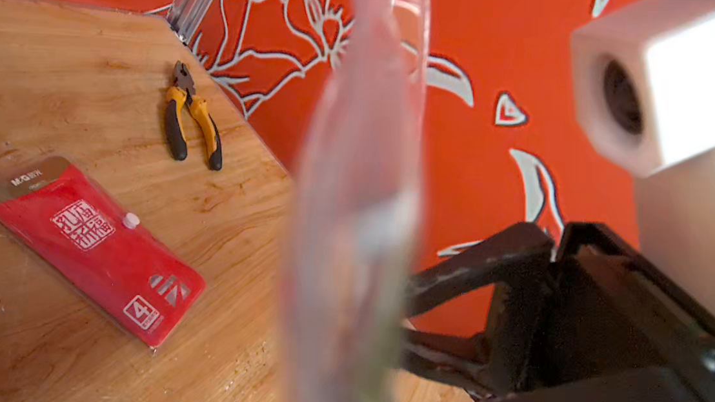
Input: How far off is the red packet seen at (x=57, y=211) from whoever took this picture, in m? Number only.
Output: 0.336
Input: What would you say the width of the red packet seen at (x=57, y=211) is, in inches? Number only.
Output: 2.9
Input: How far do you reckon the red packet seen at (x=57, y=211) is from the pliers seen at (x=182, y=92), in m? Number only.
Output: 0.230
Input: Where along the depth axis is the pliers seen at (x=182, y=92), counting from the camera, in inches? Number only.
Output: 20.3
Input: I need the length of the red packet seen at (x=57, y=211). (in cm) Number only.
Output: 16.5
